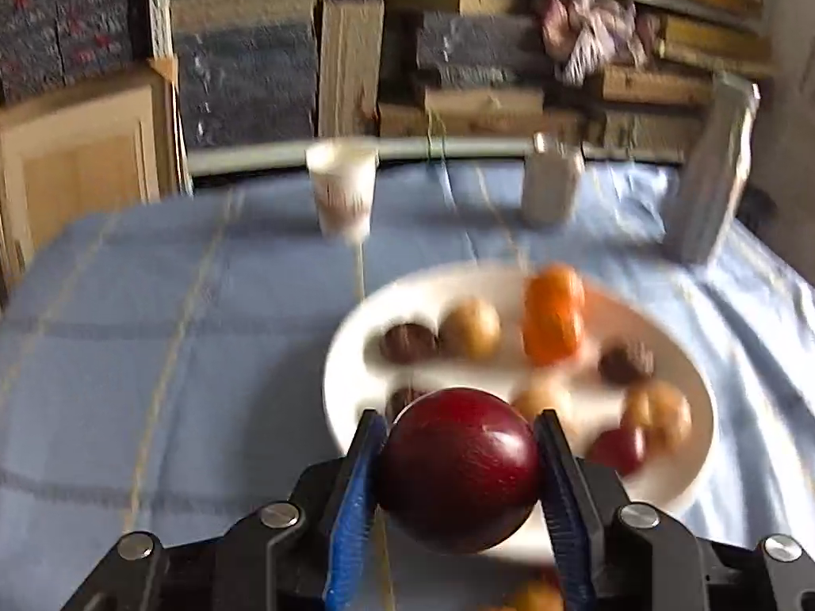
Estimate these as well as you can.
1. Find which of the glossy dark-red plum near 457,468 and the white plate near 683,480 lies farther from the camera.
the white plate
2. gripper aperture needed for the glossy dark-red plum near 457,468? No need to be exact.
4 cm
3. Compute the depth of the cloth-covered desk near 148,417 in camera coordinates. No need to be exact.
29 cm
